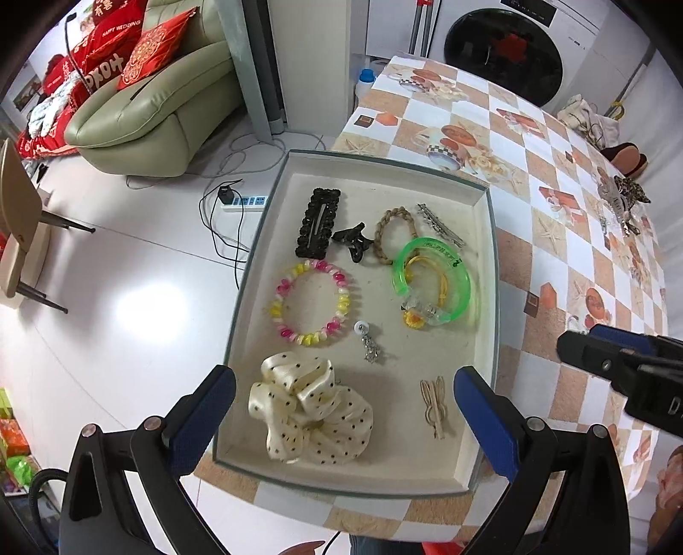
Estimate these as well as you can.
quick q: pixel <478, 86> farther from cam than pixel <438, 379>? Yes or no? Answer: Yes
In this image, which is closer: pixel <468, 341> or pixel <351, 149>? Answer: pixel <468, 341>
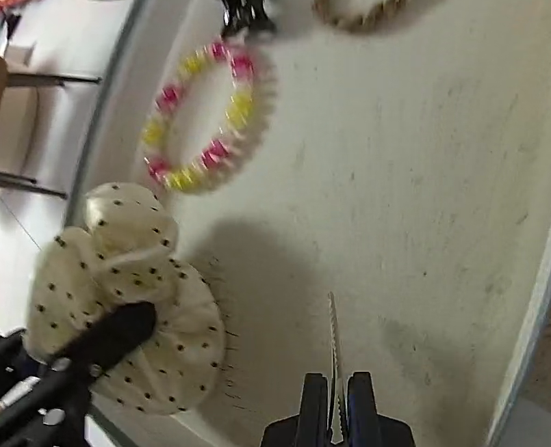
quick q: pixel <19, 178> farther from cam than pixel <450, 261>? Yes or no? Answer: Yes
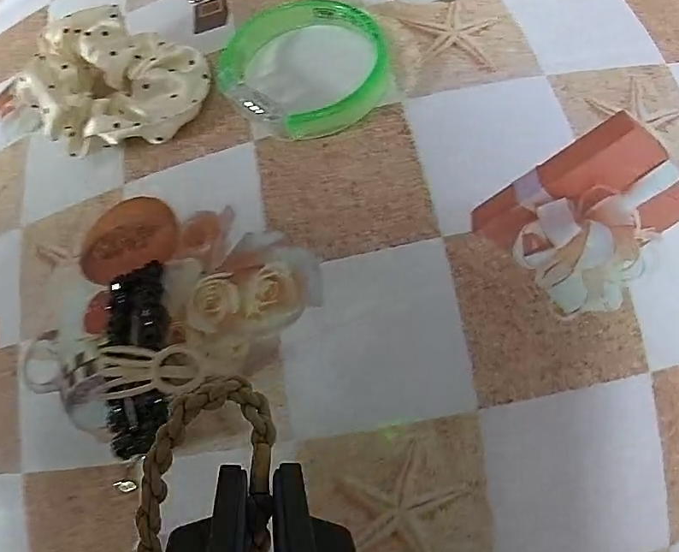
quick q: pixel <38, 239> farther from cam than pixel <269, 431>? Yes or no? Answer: Yes
